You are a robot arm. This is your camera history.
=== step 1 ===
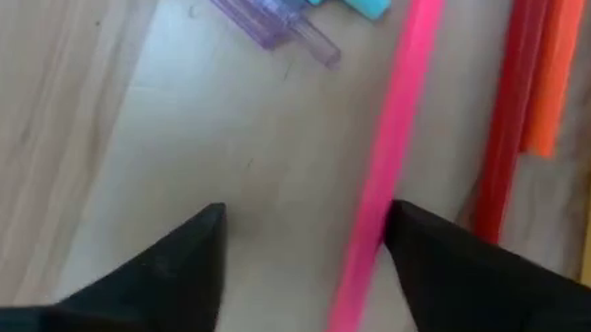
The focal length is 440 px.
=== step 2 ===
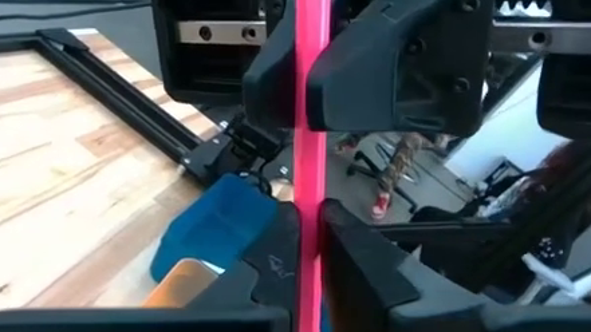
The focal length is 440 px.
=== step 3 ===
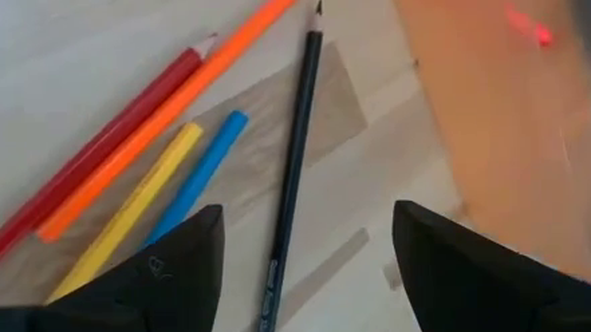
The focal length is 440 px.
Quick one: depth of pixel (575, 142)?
345 mm
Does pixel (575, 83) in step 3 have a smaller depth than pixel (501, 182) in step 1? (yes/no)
no
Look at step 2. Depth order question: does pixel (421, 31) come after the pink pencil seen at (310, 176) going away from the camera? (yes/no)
yes
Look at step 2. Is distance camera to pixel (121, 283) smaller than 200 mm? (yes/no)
no
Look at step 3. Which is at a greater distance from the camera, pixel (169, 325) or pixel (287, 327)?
pixel (287, 327)
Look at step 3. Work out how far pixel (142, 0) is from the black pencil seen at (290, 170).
91 mm
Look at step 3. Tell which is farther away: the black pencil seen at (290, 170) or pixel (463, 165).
pixel (463, 165)
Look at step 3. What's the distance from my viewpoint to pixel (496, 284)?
68 mm
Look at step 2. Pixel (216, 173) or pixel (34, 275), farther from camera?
pixel (216, 173)
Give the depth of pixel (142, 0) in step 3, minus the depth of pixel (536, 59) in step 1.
61 mm
